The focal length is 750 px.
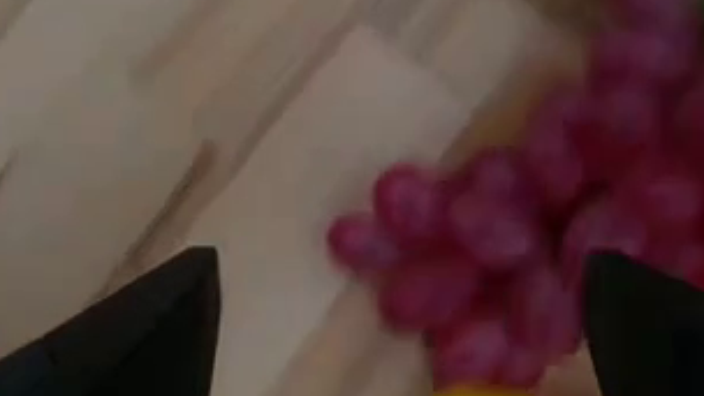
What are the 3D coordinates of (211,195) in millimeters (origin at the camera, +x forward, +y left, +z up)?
(202, 38, 1)

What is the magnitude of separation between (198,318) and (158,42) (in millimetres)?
120

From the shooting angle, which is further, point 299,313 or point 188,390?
point 299,313

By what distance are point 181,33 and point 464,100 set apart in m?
0.079

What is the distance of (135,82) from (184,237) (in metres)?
0.043

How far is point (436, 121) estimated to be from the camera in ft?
0.681

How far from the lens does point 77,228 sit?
198 mm

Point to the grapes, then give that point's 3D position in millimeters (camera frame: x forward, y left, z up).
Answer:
(573,232), at (168, -49, -8)

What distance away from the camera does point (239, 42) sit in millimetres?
198

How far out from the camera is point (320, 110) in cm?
20.3

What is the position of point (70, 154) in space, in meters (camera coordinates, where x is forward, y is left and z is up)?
(0.195, 0.074, 0.012)

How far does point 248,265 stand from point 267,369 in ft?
0.097

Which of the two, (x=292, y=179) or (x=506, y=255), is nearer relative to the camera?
(x=506, y=255)

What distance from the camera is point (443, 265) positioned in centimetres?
17.8

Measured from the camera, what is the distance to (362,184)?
0.207 meters

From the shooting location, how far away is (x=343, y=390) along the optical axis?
0.213 metres

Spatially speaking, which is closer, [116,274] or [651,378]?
[651,378]

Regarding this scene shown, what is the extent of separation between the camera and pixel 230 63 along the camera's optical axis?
198 millimetres
